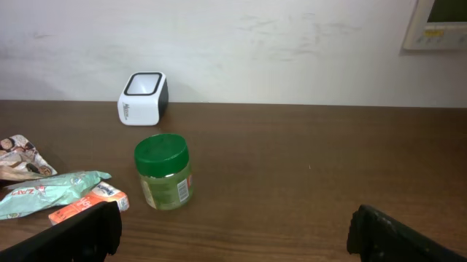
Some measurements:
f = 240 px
- Compute the offset of the barcode from the fingertips (where they meet when closed) in the camera frame, x forward, y right, z down, in inches.
= (8.2, -2.4, 1.5)
- What is the camera-relative position of the jar, in inches, with the axes x forward, y right, z down?
= (11.4, -3.4, 1.0)
